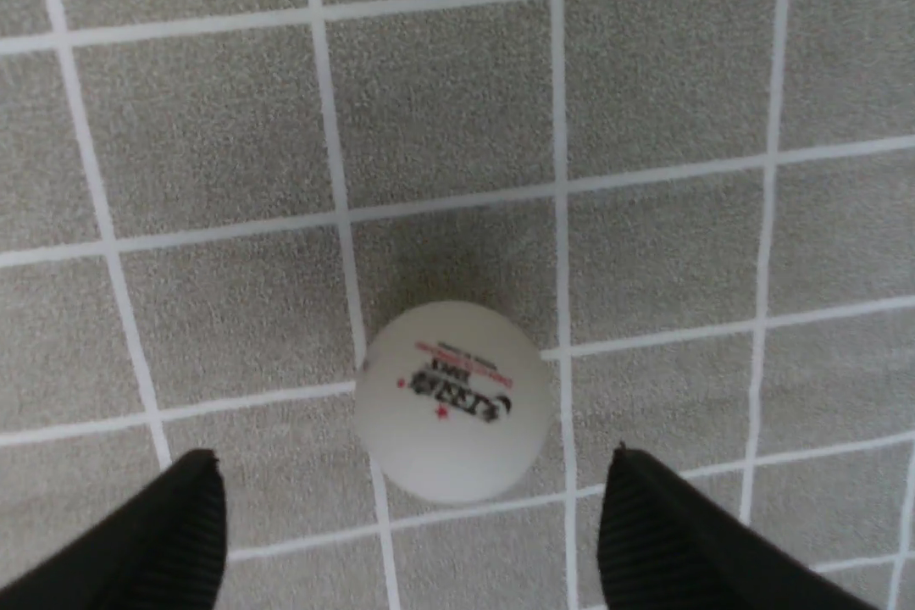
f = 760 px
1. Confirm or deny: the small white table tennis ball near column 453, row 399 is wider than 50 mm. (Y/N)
N
